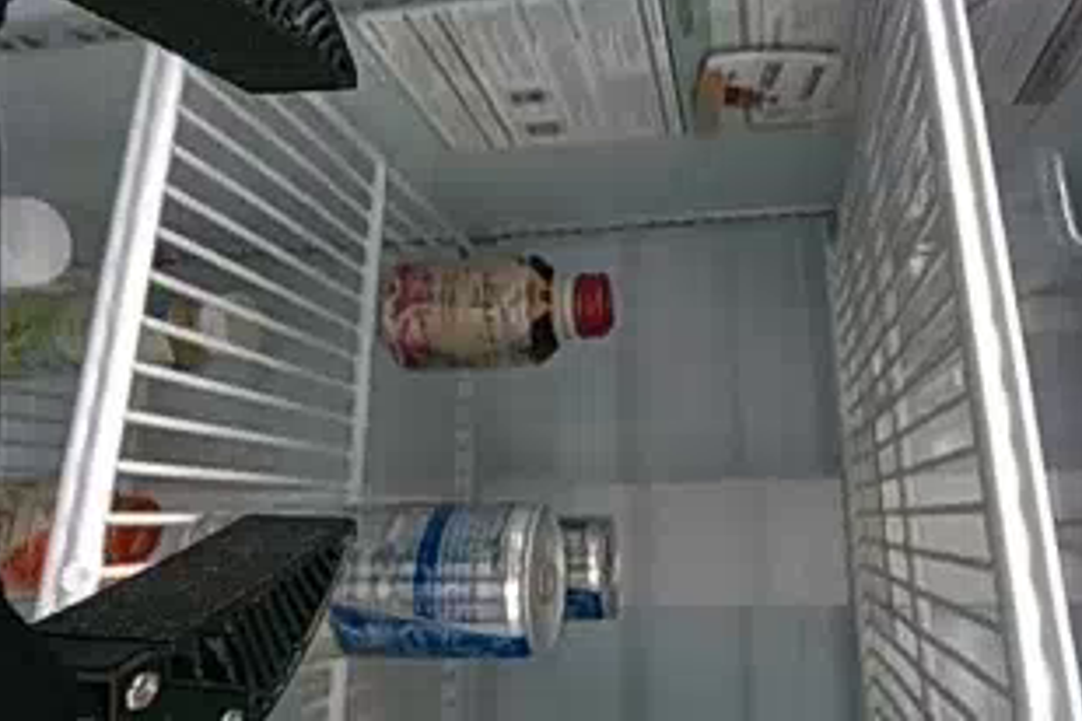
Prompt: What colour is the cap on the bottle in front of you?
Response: The bottle's cap is red.

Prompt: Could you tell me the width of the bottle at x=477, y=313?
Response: Around 6.2 cm.

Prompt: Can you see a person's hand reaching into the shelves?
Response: No, there's no hand.

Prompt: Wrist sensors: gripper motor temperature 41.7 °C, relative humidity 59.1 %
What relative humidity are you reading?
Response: The relative humidity reads 59.1 %.

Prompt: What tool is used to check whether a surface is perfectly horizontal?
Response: A spirit level.

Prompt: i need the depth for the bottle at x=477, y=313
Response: Around 42.3 cm.

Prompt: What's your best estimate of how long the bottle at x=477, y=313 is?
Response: Around 13.3 cm.

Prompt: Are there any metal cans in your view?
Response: Yes, there are cans.

